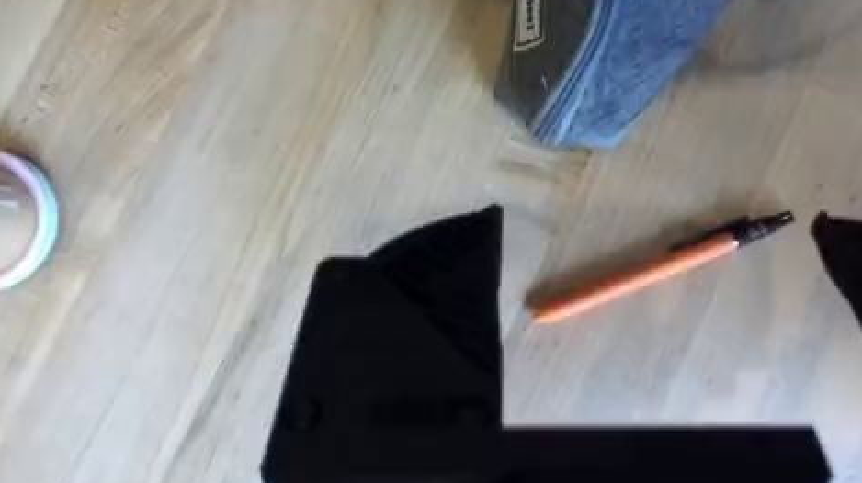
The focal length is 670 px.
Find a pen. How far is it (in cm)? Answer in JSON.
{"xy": [660, 269], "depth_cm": 36.1}
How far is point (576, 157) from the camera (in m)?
0.378
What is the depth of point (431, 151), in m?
0.382
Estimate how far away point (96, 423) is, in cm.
37.5
